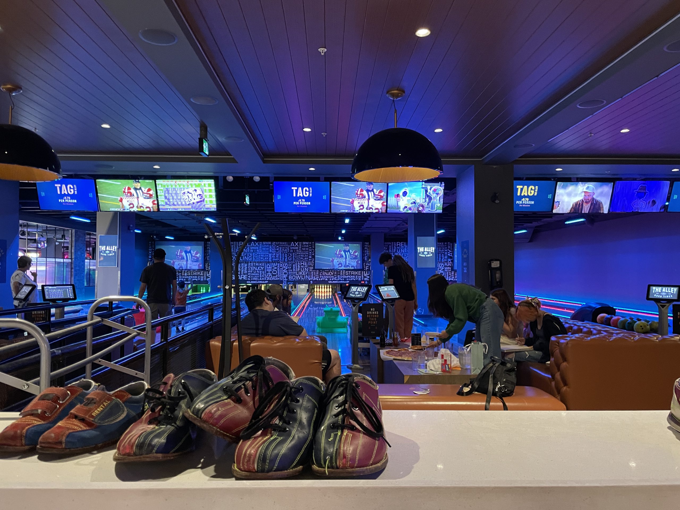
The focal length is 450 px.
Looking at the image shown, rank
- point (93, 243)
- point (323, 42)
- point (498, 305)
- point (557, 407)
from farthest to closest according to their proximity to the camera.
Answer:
point (93, 243)
point (498, 305)
point (323, 42)
point (557, 407)

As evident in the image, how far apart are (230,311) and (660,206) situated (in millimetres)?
7807

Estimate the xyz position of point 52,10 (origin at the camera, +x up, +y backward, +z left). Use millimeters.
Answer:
(1637, -3012, 1926)

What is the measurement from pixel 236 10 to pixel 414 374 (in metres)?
2.90

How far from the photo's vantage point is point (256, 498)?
67cm

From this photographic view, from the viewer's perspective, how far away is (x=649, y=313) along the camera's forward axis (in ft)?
37.6

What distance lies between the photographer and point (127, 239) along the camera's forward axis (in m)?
11.0

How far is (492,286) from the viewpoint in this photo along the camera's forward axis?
6.81 m

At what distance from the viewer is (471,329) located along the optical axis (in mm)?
6723

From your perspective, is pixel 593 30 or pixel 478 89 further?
pixel 478 89

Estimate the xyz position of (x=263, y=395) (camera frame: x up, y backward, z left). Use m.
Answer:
(-0.26, -0.82, 0.14)

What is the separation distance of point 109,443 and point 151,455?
15cm

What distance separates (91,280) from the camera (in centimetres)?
2000

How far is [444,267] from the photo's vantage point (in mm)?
23938

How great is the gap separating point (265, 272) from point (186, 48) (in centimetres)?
2078

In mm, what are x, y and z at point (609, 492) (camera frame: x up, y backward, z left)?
(-361, -685, -410)

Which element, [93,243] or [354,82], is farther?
[93,243]

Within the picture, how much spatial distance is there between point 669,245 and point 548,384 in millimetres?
9444

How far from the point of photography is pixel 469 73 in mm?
4031

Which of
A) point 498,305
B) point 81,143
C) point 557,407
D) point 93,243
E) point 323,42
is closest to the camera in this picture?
point 557,407

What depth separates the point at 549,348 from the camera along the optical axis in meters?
4.39

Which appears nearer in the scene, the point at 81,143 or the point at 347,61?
the point at 347,61

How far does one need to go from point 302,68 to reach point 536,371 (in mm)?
3587
